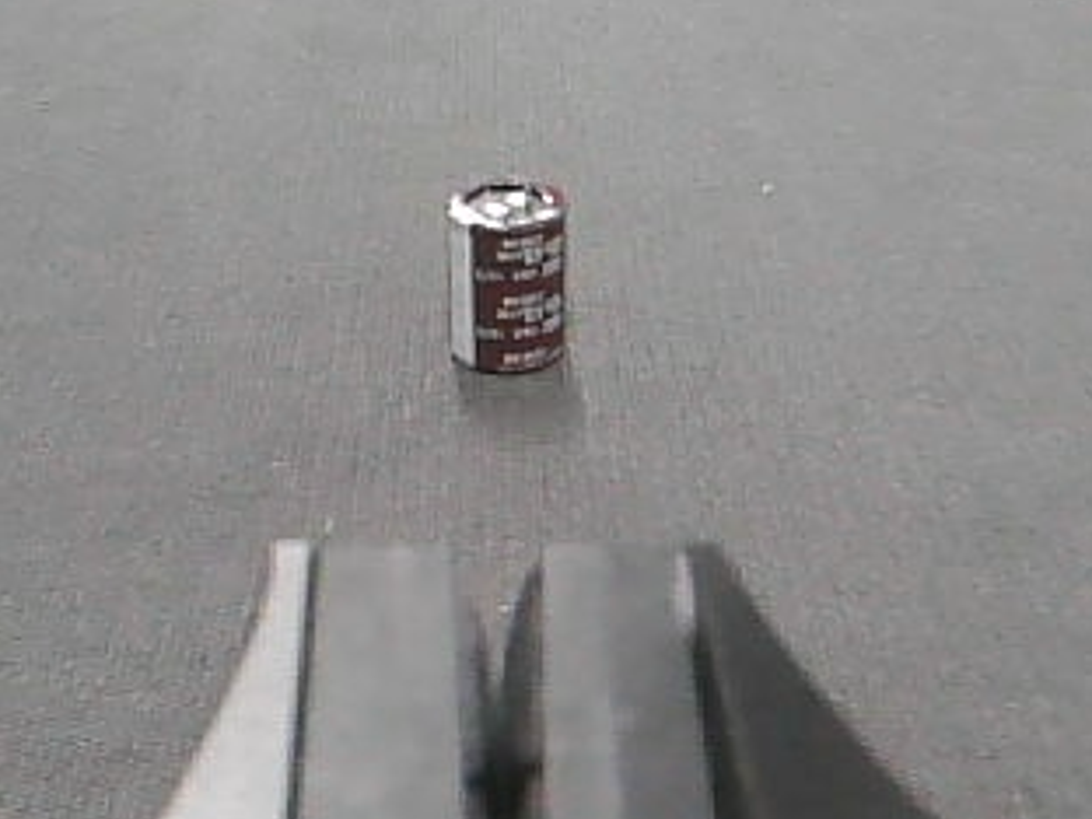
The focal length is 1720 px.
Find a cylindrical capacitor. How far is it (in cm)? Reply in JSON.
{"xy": [509, 225], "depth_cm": 41.9}
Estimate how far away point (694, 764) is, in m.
0.091
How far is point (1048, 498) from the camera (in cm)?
39.0
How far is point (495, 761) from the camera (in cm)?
9.2
